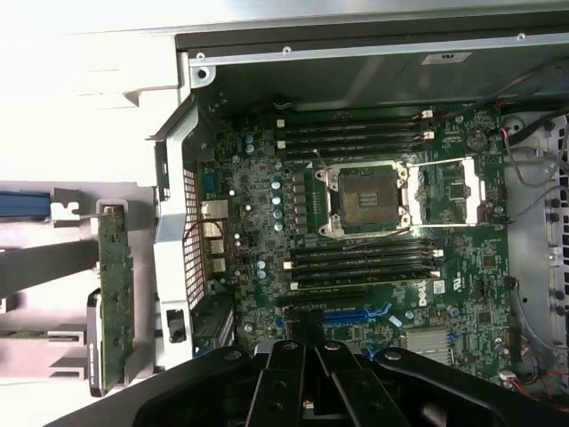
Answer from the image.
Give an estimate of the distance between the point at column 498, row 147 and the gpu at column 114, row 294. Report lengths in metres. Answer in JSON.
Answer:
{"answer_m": 0.397}
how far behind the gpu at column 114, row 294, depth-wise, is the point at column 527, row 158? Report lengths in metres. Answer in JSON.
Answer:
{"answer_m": 0.061}
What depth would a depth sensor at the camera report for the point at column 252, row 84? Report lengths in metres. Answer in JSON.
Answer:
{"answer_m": 0.248}
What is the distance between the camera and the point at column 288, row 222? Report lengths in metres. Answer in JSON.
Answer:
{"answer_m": 0.351}
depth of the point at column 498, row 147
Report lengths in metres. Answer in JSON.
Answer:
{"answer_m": 0.354}
